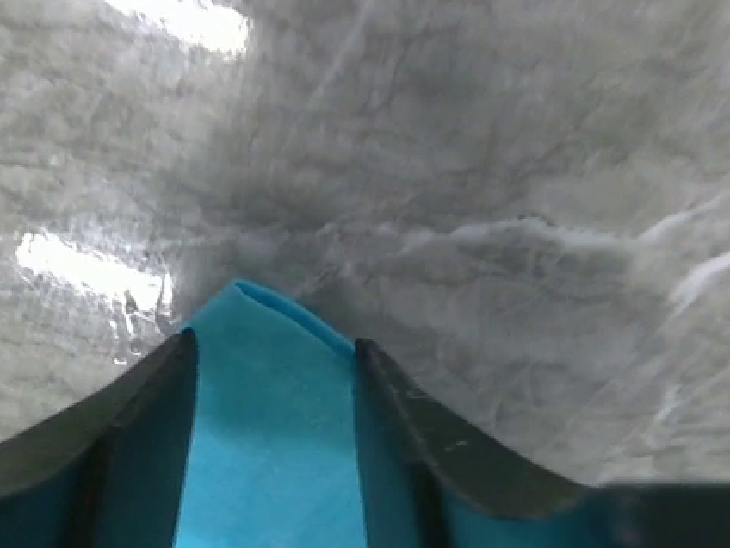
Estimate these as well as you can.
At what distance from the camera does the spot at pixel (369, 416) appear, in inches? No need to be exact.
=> About 4 in.
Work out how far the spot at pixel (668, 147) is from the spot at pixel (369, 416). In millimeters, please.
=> About 90 mm.
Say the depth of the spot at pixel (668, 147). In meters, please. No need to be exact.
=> About 0.15 m.
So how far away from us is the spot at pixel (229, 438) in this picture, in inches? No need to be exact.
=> About 6 in.
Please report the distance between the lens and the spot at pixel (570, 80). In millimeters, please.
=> About 142 mm.
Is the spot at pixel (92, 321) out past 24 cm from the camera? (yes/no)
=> No.
